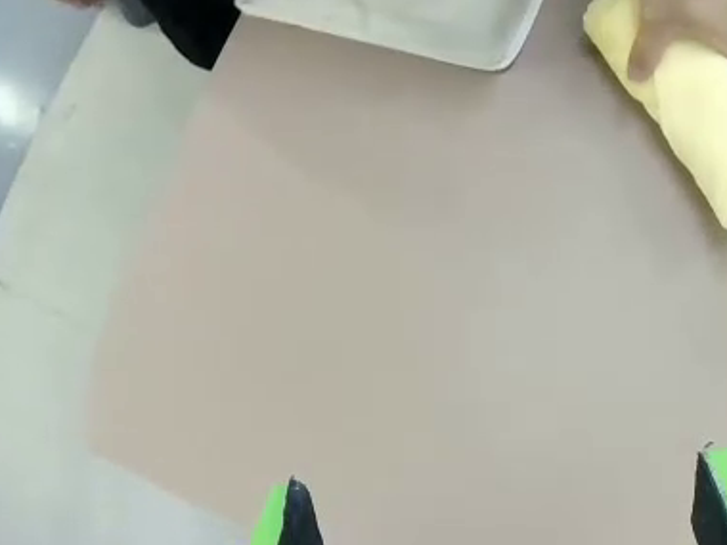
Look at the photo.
From the camera's point of view, is the spot at 190,77 more than 400cm away? (yes/no)
Answer: no
Quick one: depth of the spot at 176,241? [centimeters] Roughly is fine. Tell me briefly.
Answer: About 60cm from the camera.
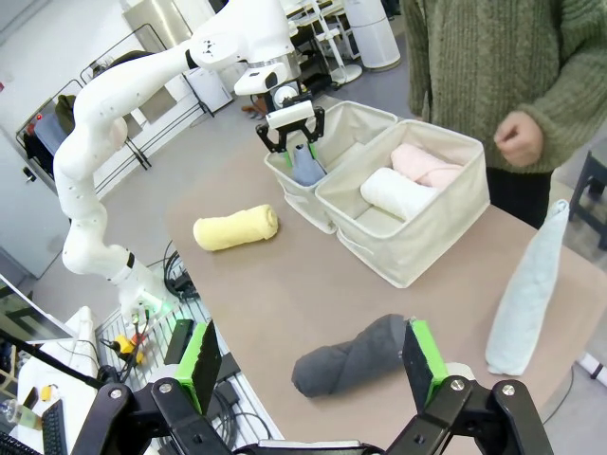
From the camera's point of view, is the spot at 524,91 more than 100cm away? (yes/no)
Answer: no
Quick one: depth of the spot at 287,100? [centimeters] Roughly is fine. Tell me briefly.
Answer: About 54cm from the camera.
